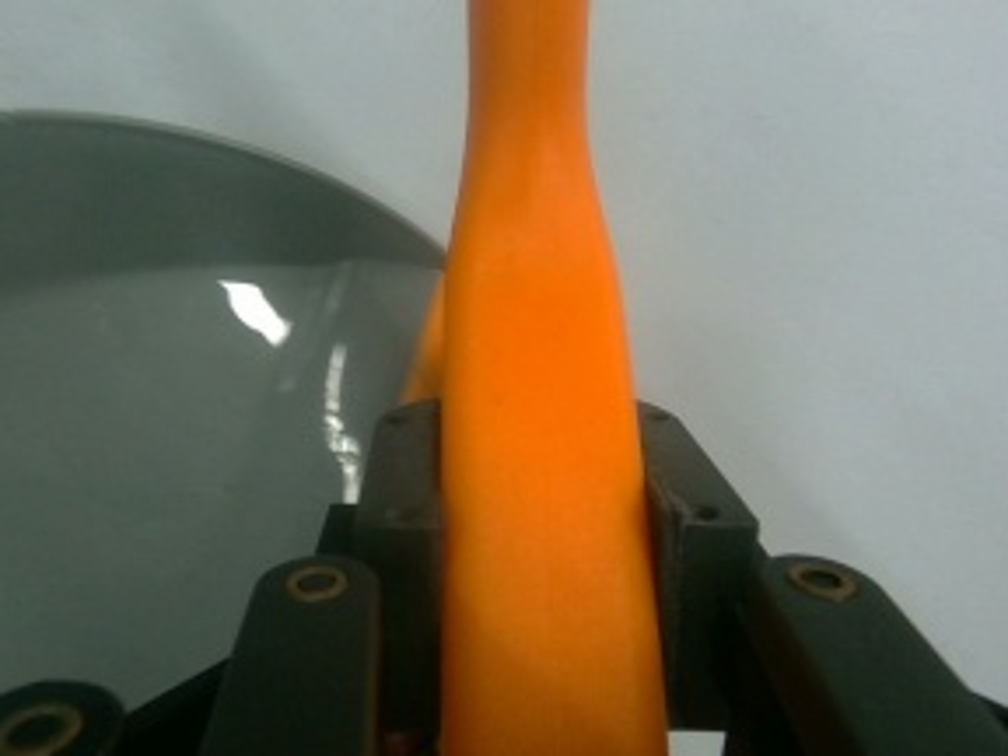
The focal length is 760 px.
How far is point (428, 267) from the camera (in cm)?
17.1
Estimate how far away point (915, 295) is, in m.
0.172
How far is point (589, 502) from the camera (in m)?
0.082
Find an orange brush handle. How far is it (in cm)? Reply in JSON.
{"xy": [554, 705], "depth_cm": 7.3}
